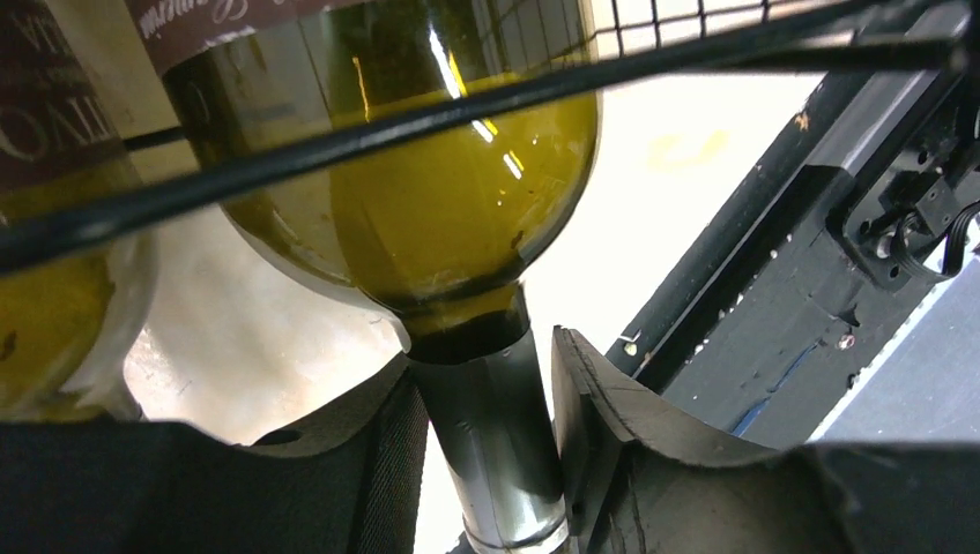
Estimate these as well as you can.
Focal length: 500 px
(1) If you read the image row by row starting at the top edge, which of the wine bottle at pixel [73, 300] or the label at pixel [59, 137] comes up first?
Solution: the label
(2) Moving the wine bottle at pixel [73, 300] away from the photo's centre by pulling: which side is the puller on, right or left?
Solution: left
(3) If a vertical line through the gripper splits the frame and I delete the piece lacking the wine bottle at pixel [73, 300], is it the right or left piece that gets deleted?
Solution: right
